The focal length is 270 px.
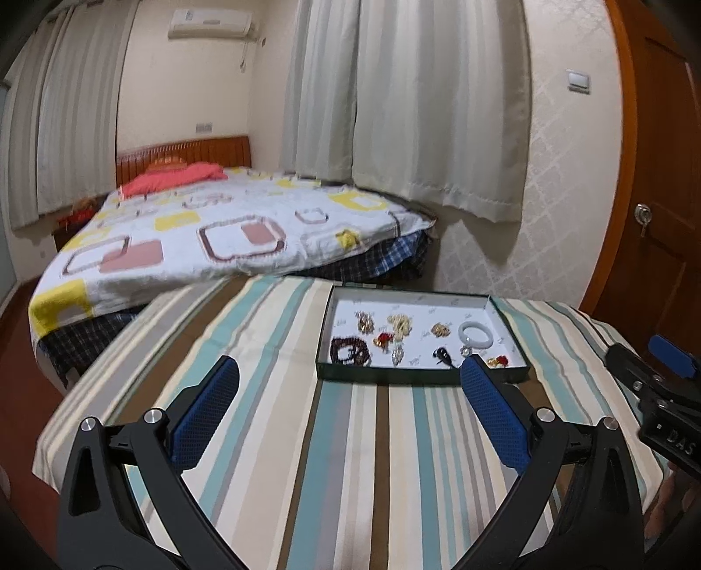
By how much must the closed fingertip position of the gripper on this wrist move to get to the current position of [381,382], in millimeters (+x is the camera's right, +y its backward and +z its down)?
(45, -225, 103)

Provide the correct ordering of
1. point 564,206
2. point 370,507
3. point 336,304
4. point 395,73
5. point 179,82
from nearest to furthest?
point 370,507 < point 336,304 < point 564,206 < point 395,73 < point 179,82

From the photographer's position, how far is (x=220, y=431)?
0.262m

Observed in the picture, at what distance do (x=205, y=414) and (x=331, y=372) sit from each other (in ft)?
0.943

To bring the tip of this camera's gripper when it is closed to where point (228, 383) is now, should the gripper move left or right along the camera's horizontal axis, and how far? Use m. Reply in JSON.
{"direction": "left", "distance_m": 0.048}

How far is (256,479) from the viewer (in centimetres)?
21.6

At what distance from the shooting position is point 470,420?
29.8cm

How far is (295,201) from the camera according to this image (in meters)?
1.101

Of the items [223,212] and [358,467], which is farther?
[223,212]

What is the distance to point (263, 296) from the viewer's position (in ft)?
1.775

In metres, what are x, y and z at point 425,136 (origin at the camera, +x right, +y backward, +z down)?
(0.297, -0.921, -0.576)

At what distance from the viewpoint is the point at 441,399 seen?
1.093 ft

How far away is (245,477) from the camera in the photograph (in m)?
0.216

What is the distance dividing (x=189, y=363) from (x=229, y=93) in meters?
2.800

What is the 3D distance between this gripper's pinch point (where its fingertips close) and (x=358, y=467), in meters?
0.201

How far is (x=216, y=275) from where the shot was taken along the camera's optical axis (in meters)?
0.621

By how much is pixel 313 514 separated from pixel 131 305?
1.964ft

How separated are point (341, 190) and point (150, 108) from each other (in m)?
2.122

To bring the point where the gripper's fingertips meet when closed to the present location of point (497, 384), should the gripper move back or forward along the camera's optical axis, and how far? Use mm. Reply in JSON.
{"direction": "back", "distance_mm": 49}

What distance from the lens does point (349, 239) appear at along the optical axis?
898 millimetres

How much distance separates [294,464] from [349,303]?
1.103 feet

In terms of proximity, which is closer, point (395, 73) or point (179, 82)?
point (395, 73)

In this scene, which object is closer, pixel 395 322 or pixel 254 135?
pixel 395 322

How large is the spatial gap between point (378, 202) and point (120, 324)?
106.3cm

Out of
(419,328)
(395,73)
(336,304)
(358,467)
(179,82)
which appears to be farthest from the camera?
(179,82)

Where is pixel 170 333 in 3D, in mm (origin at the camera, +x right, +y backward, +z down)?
(-324, -403, 91)

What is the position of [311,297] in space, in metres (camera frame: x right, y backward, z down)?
(-0.078, -0.545, 0.030)
